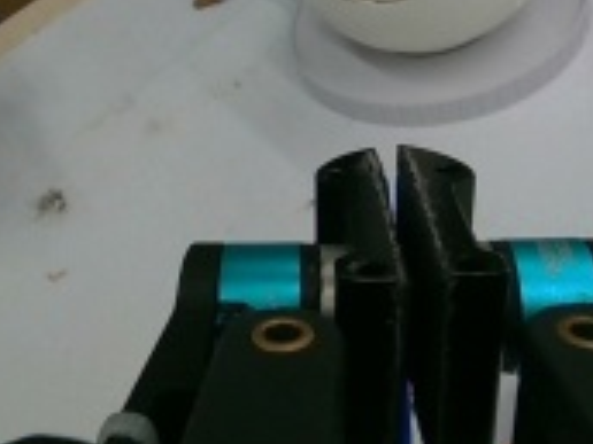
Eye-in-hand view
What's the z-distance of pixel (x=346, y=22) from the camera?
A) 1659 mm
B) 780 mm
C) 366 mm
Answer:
C
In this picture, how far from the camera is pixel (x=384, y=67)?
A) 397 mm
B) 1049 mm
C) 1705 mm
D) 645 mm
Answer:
A
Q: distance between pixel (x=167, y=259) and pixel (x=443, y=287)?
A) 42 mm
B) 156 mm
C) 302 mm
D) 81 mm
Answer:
C
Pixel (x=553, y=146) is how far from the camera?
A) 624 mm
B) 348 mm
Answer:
B
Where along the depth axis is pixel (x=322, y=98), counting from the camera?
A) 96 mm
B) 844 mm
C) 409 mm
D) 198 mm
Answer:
C
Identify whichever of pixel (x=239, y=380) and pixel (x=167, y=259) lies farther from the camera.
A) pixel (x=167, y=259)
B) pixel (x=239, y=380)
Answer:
A
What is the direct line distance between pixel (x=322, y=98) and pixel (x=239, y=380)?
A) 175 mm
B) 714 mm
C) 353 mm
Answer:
C
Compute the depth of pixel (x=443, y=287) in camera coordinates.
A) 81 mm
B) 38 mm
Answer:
A
